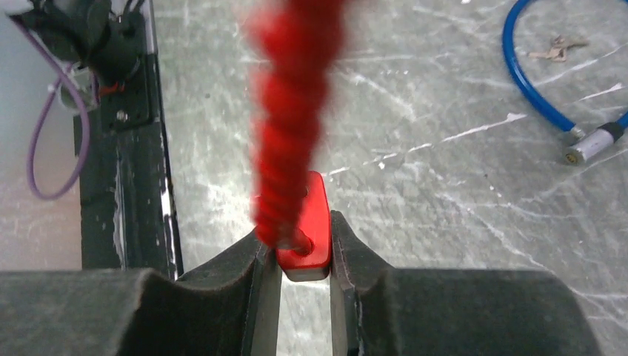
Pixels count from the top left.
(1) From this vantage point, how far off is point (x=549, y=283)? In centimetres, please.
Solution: 3.3 centimetres
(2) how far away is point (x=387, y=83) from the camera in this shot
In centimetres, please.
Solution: 40.6 centimetres
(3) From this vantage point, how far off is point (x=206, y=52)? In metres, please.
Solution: 0.460 metres
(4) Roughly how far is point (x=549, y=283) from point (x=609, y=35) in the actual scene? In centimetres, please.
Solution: 51.3 centimetres
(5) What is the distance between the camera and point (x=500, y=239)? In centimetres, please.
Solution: 33.5 centimetres
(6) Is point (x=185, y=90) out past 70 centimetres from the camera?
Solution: no
